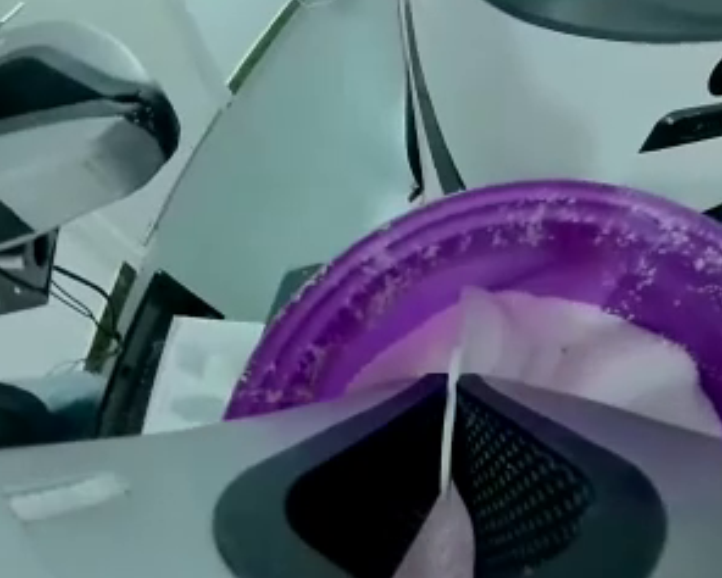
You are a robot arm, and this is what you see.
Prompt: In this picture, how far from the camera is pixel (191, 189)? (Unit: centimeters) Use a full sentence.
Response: The z-distance from the camera to pixel (191, 189) is 189.7 cm.

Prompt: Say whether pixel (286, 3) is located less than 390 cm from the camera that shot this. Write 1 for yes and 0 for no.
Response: 1

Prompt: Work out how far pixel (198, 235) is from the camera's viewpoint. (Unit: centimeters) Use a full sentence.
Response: Relative to the camera, pixel (198, 235) sits at a depth of 172.5 cm.

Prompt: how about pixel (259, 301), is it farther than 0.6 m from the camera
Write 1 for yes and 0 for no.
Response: 1

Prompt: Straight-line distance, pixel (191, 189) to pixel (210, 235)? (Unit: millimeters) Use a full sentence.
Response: Pixel (210, 235) lies at a distance from pixel (191, 189) of about 394 mm.

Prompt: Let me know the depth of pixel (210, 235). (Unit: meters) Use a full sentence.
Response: Measured from the camera, pixel (210, 235) is 1.699 m away.

